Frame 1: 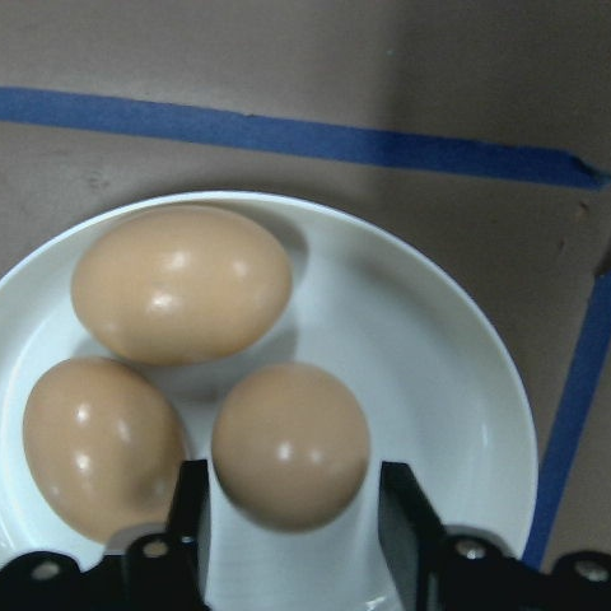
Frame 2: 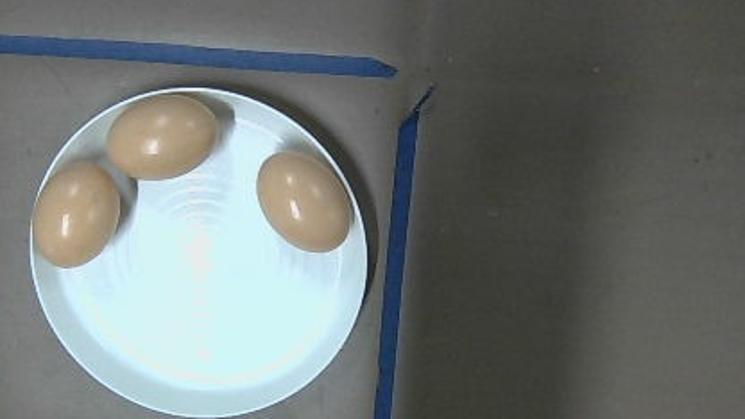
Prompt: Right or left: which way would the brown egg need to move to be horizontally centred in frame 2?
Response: right

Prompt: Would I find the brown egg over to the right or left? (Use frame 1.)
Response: left

